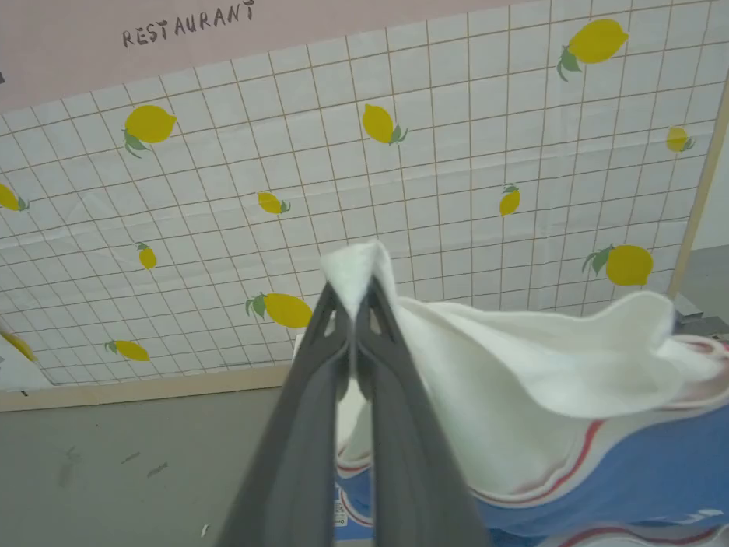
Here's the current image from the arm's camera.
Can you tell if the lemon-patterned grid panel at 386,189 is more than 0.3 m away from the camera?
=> yes
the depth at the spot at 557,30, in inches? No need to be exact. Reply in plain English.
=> The spot at 557,30 is at a depth of 18 in.
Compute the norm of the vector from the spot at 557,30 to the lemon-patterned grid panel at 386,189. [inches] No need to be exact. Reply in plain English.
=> The distance separating the spot at 557,30 and the lemon-patterned grid panel at 386,189 is roughly 11 in.
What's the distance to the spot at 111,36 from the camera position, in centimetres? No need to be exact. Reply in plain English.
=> The distance between the lens and the spot at 111,36 is 43 cm.
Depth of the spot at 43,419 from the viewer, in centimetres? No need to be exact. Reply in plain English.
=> Measured from the camera, the spot at 43,419 is 82 cm away.
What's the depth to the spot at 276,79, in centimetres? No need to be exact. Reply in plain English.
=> The spot at 276,79 appears at a camera distance of 47 cm.
